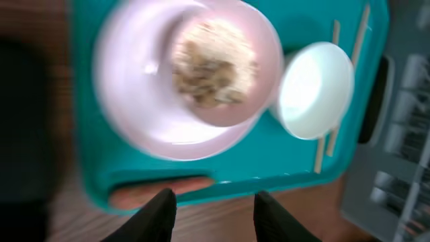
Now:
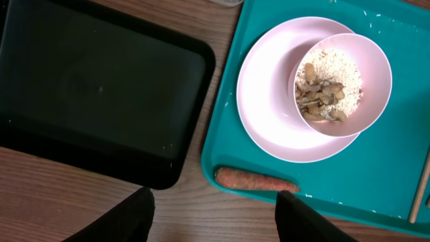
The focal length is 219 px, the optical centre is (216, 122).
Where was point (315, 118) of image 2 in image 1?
[210, 106]
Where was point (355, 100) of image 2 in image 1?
[250, 76]
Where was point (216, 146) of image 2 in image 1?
[100, 165]
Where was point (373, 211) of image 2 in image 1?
[286, 174]
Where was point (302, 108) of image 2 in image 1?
[192, 99]
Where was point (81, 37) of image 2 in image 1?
out of view
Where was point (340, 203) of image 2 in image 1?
[256, 178]
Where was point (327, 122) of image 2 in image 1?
[226, 106]
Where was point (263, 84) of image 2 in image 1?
[139, 76]
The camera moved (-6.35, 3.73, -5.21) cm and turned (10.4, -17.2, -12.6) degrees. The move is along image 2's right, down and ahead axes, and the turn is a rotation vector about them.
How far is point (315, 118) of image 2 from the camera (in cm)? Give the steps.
Match in image 1: (210, 106)
Lens distortion: small
Corrected for the turn = (210, 106) rotated by (-10.4, 17.2, 12.6) degrees = (276, 153)
Disparity in x = 276 - 315 = -39 px
Pixels from centre = 276 - 216 = 60 px
Depth = (focal length * move right - pixels from centre * move ahead) / disparity = (219 * (-6.35) - 60 * (-5.21)) / (-39) = (-1390.65 - (-312.6)) / (-39) = -1078.05 / (-39) = 27.6 cm
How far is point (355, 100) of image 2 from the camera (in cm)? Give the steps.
Match in image 1: (250, 76)
Lens distortion: small
Corrected for the turn = (250, 76) rotated by (-10.4, 17.2, 12.6) degrees = (327, 131)
Disparity in y = 131 - 100 = 31 px
Pixels from centre = 131 - 122 = 9 px
Depth = (focal length * move down - pixels from centre * move ahead) / disparity = (219 * 3.73 - 9 * (-5.21)) / 31 = (816.87 - (-46.89)) / 31 = 863.76 / 31 = 27.9 cm
